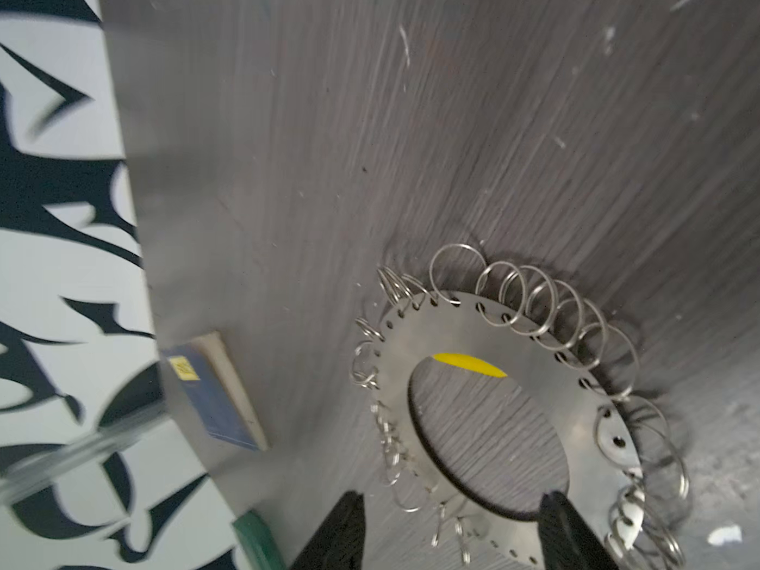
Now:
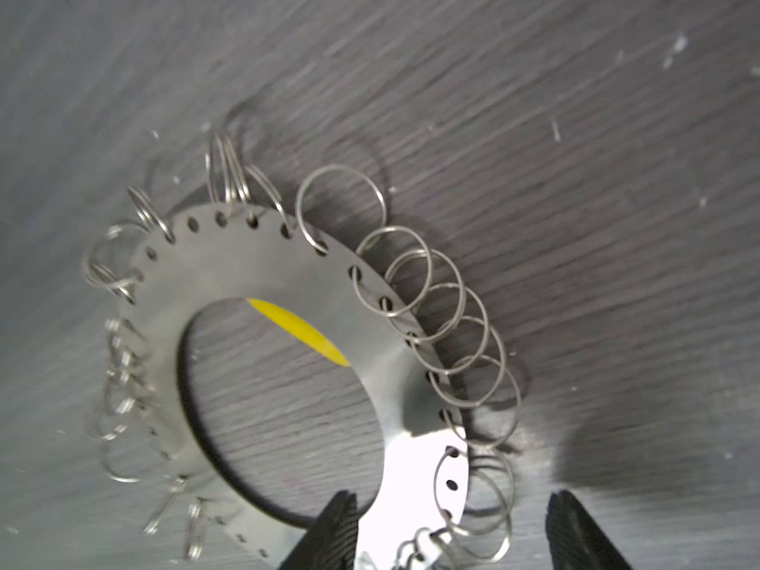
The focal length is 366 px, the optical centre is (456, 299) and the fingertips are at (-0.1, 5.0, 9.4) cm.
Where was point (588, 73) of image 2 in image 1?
[561, 94]
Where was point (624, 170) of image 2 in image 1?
[620, 134]
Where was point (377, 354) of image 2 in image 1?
[517, 357]
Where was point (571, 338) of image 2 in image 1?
[652, 277]
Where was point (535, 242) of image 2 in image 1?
[586, 221]
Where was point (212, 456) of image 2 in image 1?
[455, 482]
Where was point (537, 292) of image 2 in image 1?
[607, 255]
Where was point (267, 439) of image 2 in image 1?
[481, 455]
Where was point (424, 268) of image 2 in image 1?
[520, 282]
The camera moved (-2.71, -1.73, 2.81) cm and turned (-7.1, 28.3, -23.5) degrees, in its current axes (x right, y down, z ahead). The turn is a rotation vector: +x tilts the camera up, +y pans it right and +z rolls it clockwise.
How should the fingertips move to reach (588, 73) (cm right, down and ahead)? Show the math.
Match in image 1: (561, 94)
Lens distortion: small
With the camera's turn undone = (561, 94) rotated by (7.1, -28.3, 23.5) degrees = (465, 72)
Disparity in x = 465 - 588 = -123 px
Pixels from centre = 465 - 456 = 9 px
Depth = (focal length * move right - pixels from centre * move ahead) / disparity = (366 * (-2.71) - 9 * 2.81) / (-123) = (-991.86 - 25.29) / (-123) = -1017.15 / (-123) = 8.3 cm
Right of the camera ~ 3.0 cm
Down from the camera ~ -4.8 cm
Offset = (right, down, depth) - fingertips = (3.0, -4.8, 8.3) - (-0.1, 5.0, 9.4) = (3.1, -9.8, -1.1) cm
Between the fingers? no
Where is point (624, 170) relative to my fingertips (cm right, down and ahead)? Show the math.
Match in image 1: (620, 134)
Lens distortion: small
With the camera's turn undone = (620, 134) rotated by (7.1, -28.3, 23.5) degrees = (493, 142)
Disparity in x = 493 - 624 = -131 px
Pixels from centre = 493 - 456 = 37 px
Depth = (focal length * move right - pixels from centre * move ahead) / disparity = (366 * (-2.71) - 37 * 2.81) / (-131) = (-991.86 - 103.97) / (-131) = -1095.83 / (-131) = 8.4 cm
Right of the camera ~ 3.9 cm
Down from the camera ~ -2.8 cm
Offset = (right, down, depth) - fingertips = (3.9, -2.8, 8.4) - (-0.1, 5.0, 9.4) = (4.0, -7.8, -1.0) cm
Between the fingers? no
